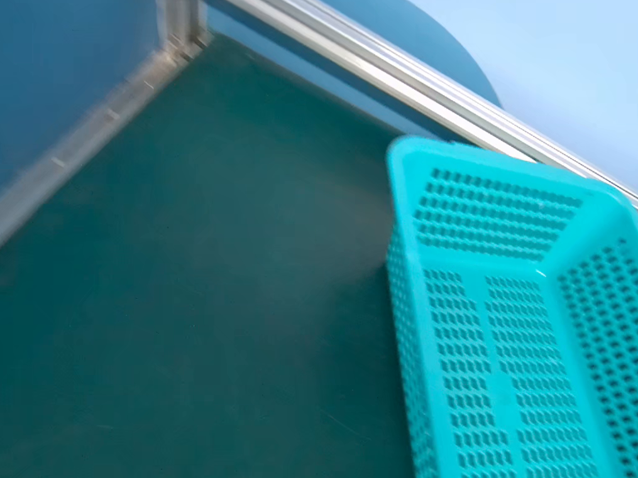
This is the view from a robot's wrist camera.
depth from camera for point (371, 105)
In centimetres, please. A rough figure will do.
48 centimetres.

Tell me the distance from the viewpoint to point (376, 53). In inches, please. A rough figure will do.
16 inches.

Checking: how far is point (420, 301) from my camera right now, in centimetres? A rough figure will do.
25 centimetres.

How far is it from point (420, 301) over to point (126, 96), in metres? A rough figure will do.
0.33 metres.

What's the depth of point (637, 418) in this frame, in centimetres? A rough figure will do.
32 centimetres.

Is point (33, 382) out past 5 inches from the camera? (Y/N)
Y.

